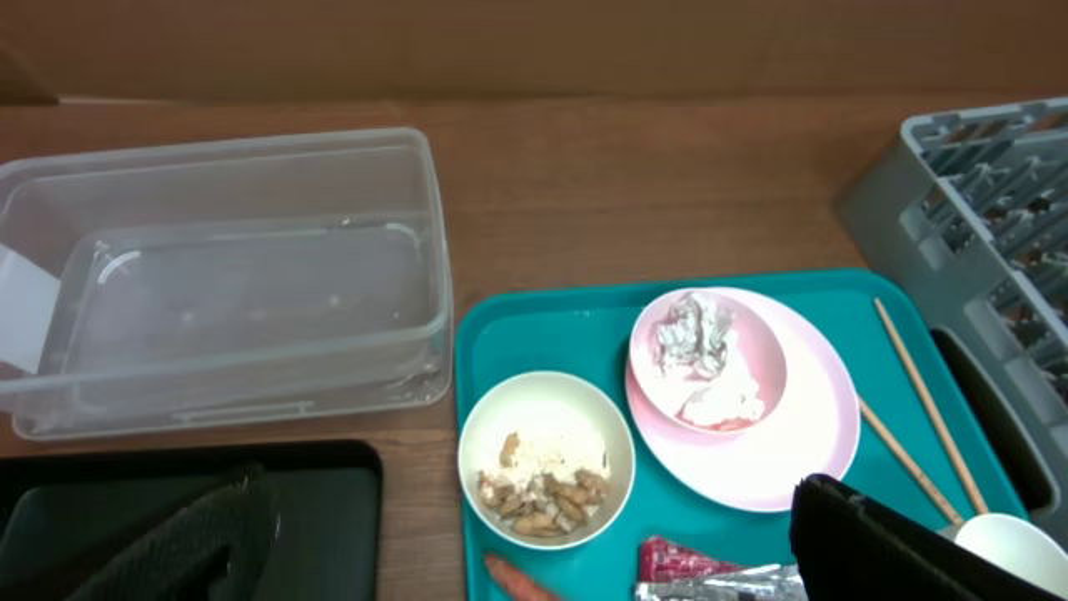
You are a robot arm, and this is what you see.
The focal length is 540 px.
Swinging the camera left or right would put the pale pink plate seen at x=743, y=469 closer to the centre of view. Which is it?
Right.
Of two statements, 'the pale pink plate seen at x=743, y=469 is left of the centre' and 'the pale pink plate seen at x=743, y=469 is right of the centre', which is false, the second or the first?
The first.
